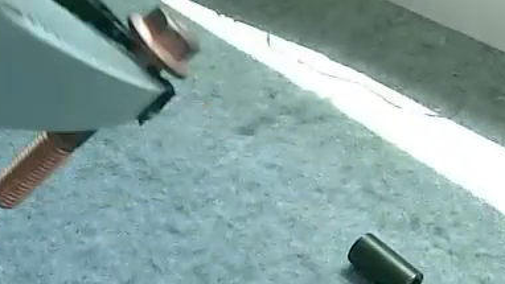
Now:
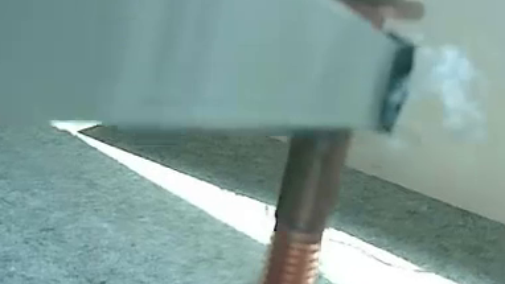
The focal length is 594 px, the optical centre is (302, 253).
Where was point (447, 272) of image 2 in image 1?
[460, 118]
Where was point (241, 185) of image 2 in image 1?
[240, 8]
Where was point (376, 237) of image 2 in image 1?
[386, 74]
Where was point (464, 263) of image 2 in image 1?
[480, 107]
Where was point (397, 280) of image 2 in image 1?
[406, 126]
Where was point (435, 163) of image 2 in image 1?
out of view
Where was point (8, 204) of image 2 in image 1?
out of view
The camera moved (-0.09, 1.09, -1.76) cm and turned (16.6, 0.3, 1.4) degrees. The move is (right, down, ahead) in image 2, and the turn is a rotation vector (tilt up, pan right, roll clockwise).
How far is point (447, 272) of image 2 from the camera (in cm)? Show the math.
Same point in image 1: (460, 118)
Lens distortion: small
Without the rotation = (460, 118) rotated by (-16.6, -0.3, -1.4) degrees = (452, 289)
Parallax in y = 289 - 272 = 17 px
Pixels from centre = 289 - 253 = 36 px
Depth = (focal length * move down - pixels from centre * move ahead) / parallax = (594 * 1.09 - 36 * (-1.76)) / 17 = (647.46 - (-63.36)) / 17 = 710.82 / 17 = 41.8 cm
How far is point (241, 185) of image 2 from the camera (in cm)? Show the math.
Same point in image 1: (240, 8)
Lens distortion: small
Without the rotation = (240, 8) rotated by (-16.6, -0.3, -1.4) degrees = (238, 194)
Parallax in y = 194 - 185 = 9 px, too small to triangulate
Estimated depth: about 53.5 cm
